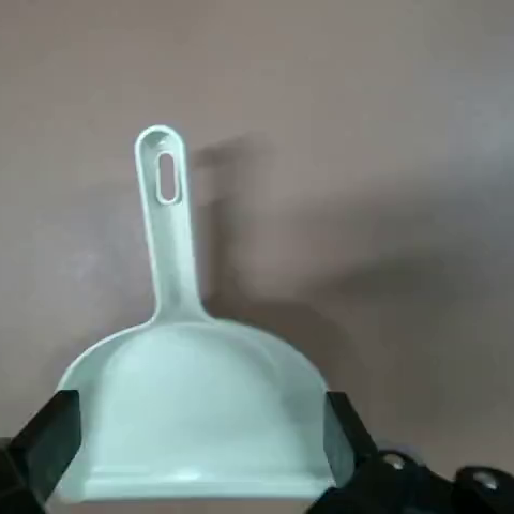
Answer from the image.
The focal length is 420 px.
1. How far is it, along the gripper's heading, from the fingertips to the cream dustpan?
10.0 cm.
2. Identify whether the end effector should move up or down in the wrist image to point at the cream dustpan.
Down.
